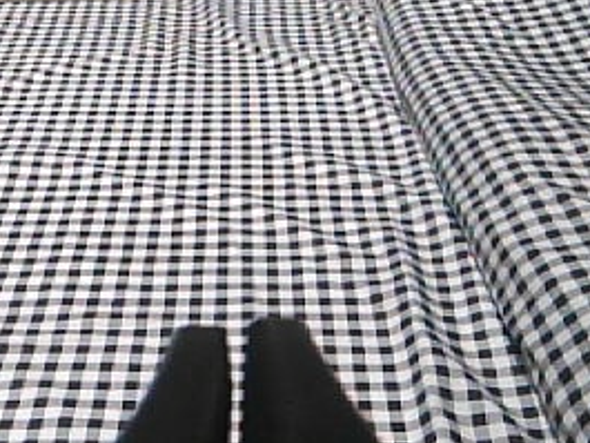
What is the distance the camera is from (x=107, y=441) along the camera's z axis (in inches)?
29.85

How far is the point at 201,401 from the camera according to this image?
9.9cm

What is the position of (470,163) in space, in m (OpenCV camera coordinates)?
(0.158, -0.052, 0.994)

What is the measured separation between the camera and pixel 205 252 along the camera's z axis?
3.148ft

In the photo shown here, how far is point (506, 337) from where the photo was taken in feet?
2.758

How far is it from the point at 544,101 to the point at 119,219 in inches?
16.47

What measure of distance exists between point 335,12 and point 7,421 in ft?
2.686

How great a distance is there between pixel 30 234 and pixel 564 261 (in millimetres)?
463

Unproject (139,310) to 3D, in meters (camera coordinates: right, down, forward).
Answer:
(-0.124, 0.071, 0.888)

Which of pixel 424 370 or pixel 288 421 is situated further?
pixel 424 370

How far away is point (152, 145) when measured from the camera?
3.698ft

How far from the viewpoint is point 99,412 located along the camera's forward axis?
0.784m

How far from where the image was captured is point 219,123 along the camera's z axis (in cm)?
117.2

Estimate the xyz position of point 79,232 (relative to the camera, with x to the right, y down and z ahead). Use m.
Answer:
(-0.193, 0.010, 0.988)

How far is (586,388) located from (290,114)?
1.776 ft

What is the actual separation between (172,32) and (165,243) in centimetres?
49.2

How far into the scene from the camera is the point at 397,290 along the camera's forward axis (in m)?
0.909

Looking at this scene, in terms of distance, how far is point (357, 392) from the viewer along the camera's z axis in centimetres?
80.7

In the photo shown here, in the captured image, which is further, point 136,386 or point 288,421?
point 136,386

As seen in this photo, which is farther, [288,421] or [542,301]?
[542,301]

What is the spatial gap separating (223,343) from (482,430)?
2.236ft
